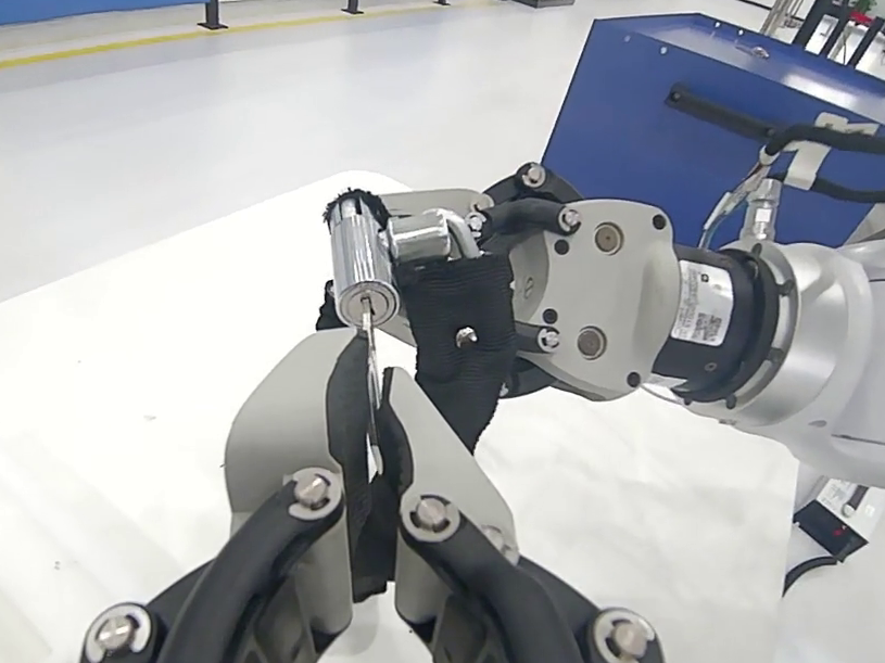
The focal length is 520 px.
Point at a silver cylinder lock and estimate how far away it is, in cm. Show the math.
Location: (359, 258)
Edge pixels: (332, 262), (392, 255)
Apparent size = sqrt((392 - 332)^2 + (262 - 255)^2) = 60 px
True size: about 1.7 cm
Distance from the camera = focal length * true size / apparent size = 520 * 1.7 / 60 = 14.7 cm
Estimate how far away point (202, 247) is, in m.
0.52
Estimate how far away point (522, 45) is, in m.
4.01
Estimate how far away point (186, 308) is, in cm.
45.4
